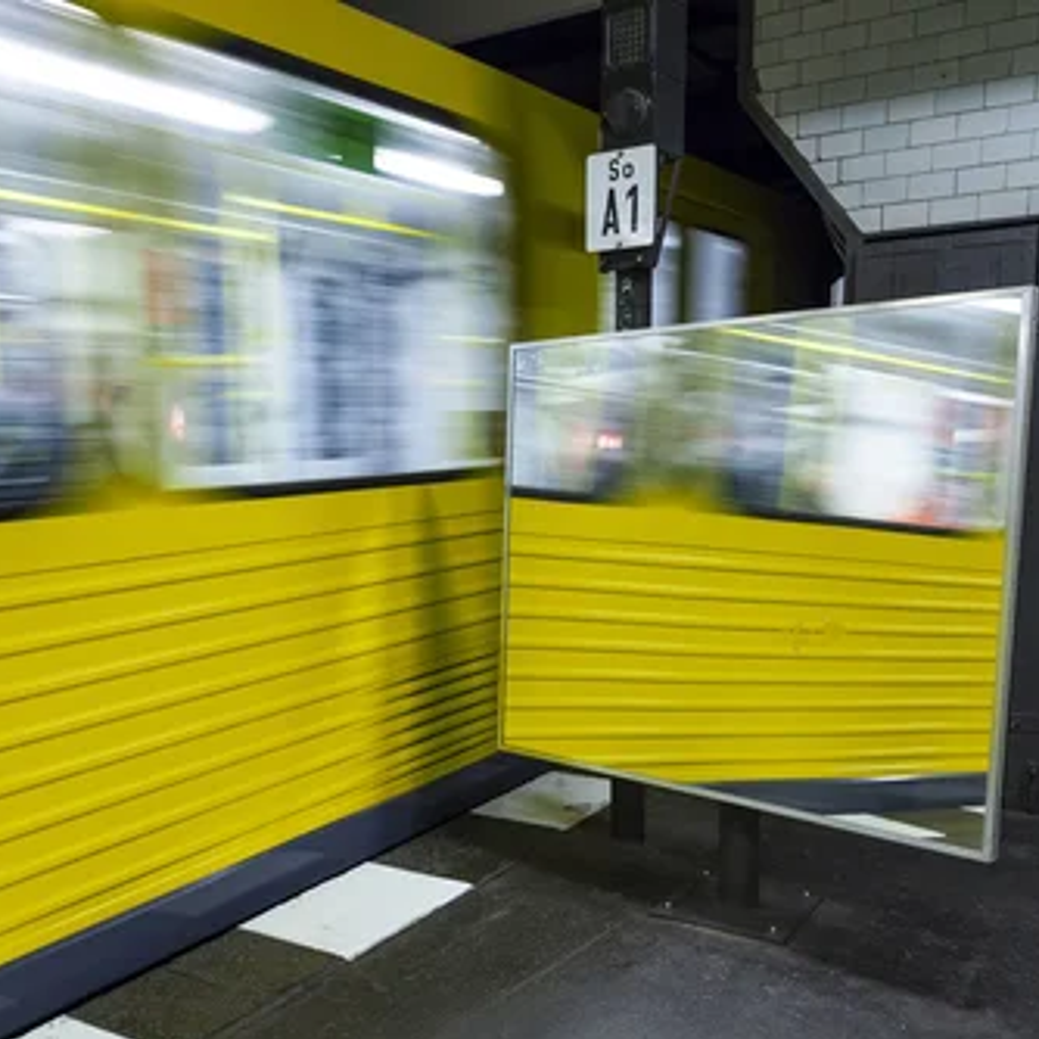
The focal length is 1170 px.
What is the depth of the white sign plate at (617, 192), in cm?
364.1
